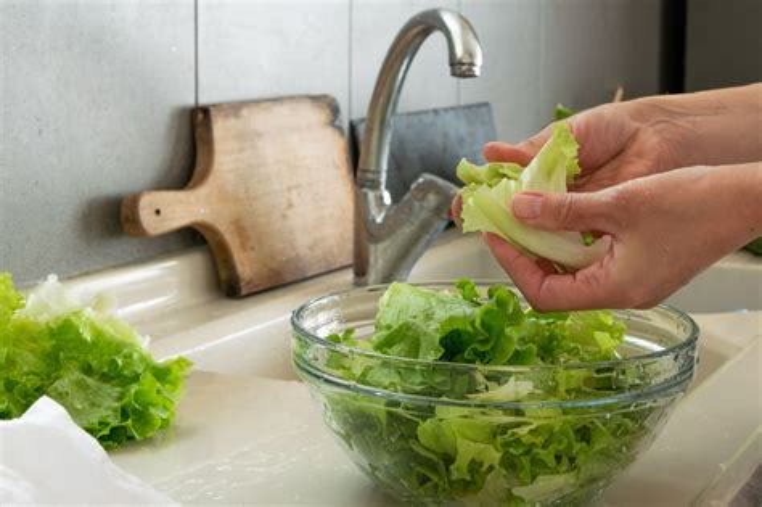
Length of the glass bowl rim seen at column 491, row 367, in feet?
0.9 feet, roughly.

Would the salad greens seen at column 516, row 179 go between two walls 0.43 feet apart? Reply YES or NO.
YES.

real length of the curved faucet spout seen at column 426, row 193, in feet?
0.8 feet end to end.

